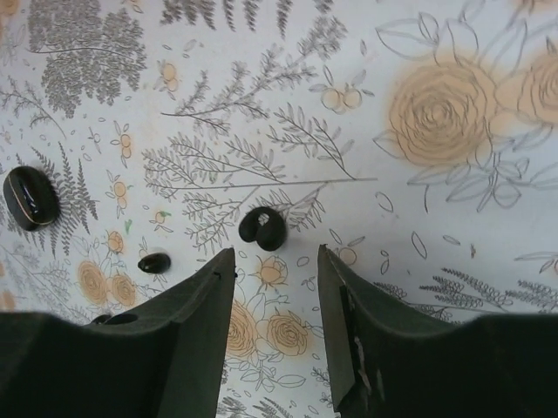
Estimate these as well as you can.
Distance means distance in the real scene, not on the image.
Q1. Let me check the distance from the spot at (506, 51) to the spot at (27, 27).
A1. 0.324 m.

Q2. Let me check the distance from the spot at (268, 372) to the spot at (359, 55).
A2. 0.187 m.

Q3. Let me check the distance from the spot at (315, 405) to the spot at (355, 204).
A3. 0.125 m.

Q4. Which of the spot at (355, 204) and the spot at (506, 51) is the camera farther from?
A4. The spot at (355, 204).

Q5. camera to the spot at (315, 405) distance pls
A5. 0.202 m.

Q6. How much distance separates the camera from the spot at (268, 372)?
A6. 0.215 m.

Q7. Does the spot at (27, 27) lie farther from the camera than the spot at (495, 269)? Return a boolean.
A7. True

